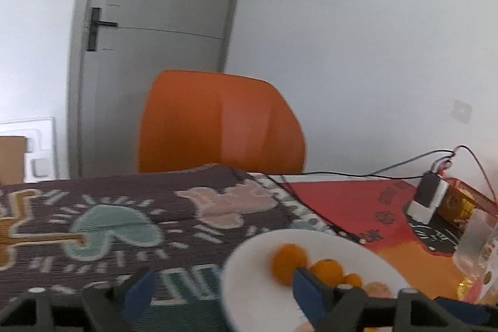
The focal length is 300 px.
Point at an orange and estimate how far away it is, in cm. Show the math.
Position in the image: (289, 256)
Opposite edges: (275, 278), (301, 247)
Size in pixels = √((301 - 275)² + (278 - 247)²) = 40 px
True size ≈ 4.1 cm
Depth = focal length · true size / size in pixels = 300 · 4.1 / 40 = 30.8 cm
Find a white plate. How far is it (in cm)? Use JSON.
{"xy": [263, 312], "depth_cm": 25.5}
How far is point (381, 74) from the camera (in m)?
0.800
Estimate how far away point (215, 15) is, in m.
1.469
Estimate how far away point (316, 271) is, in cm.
29.1
